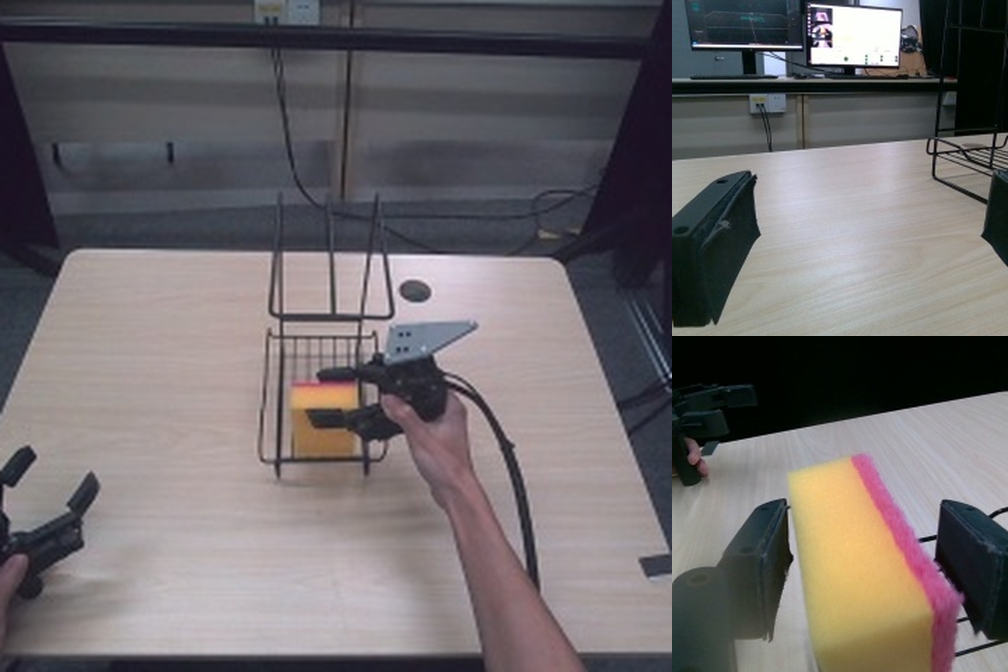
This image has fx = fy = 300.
Depth to the yellow-and-pink foam sponge at (870, 567), please. Roughly is fine. 3 inches
Do you think point (938, 480) or point (830, 415) is closer to the camera? Point (938, 480)
dist point (830, 415) to the yellow-and-pink foam sponge at (870, 567)? Roughly is fine. 30 inches
